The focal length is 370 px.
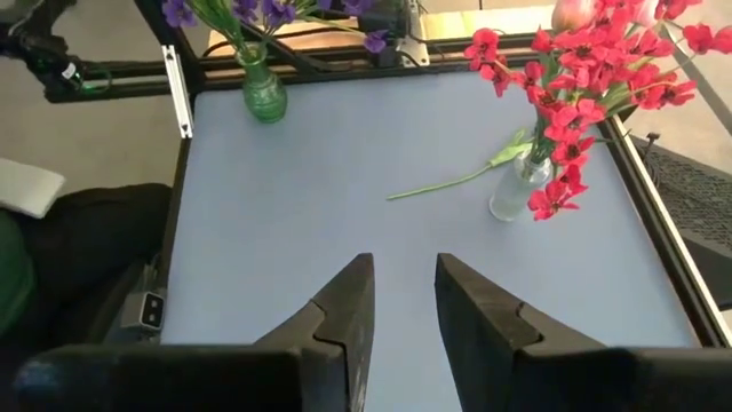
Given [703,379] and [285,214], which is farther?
[285,214]

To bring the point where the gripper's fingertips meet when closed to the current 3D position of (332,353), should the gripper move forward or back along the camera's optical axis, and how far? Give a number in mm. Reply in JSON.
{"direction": "back", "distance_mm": 56}

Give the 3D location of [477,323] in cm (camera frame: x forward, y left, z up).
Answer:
(7.3, -2.1, -2.3)

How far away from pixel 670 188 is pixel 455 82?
2.104 ft

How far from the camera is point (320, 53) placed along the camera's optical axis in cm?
72.2

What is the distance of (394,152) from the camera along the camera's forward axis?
2.075ft

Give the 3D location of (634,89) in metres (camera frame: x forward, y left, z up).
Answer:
(0.292, -0.211, 0.094)

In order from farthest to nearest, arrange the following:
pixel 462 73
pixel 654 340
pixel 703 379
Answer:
1. pixel 462 73
2. pixel 654 340
3. pixel 703 379

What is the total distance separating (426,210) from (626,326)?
31.7 centimetres

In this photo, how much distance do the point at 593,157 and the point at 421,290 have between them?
0.377 metres

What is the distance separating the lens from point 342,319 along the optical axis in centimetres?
6.6

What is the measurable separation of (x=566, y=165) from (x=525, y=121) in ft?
1.354

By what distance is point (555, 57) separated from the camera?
30.3 cm

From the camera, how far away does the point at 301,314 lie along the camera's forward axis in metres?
0.068

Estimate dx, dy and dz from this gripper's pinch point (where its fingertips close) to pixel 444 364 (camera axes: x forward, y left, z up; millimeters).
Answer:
(372, -86, -186)

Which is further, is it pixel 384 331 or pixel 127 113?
pixel 127 113

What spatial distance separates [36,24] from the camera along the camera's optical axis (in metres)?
0.584

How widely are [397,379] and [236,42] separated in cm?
50.7

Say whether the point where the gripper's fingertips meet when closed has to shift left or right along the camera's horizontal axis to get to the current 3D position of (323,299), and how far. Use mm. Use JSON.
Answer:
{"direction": "left", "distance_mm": 20}

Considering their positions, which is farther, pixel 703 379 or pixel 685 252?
pixel 685 252

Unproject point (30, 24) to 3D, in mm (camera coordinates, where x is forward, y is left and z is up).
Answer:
(578, 539, 290)

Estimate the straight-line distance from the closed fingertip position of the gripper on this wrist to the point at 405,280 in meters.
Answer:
0.435

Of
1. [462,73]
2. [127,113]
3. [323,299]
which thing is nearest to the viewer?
[323,299]

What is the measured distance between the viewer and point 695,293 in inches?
19.91

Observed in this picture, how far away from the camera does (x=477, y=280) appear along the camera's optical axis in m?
0.085

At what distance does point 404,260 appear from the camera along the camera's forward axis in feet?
1.796

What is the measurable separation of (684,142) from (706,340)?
174.9 centimetres
